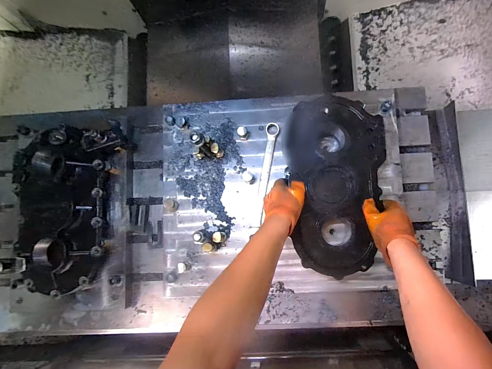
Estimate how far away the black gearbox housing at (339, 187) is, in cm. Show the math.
Edges: (336, 96), (336, 279)
Physical span: about 43.5 cm
Span in pixels = 279 - 96 = 183 px
Focal length: about 240 px
Depth = focal length * physical span / span in pixels = 240 * 43.5 / 183 = 57.0 cm
